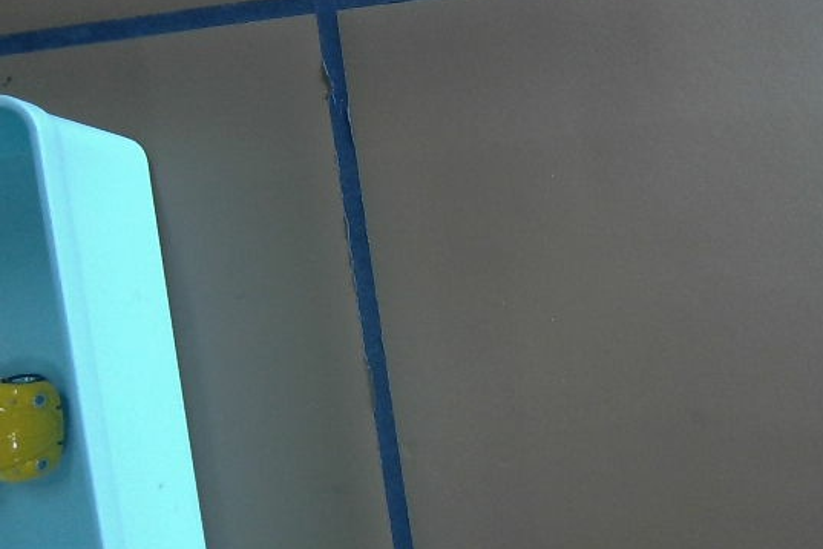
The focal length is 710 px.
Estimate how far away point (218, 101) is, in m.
0.353
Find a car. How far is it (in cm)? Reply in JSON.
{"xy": [32, 416], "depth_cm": 34.2}
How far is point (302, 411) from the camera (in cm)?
36.3
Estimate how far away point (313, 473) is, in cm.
36.4
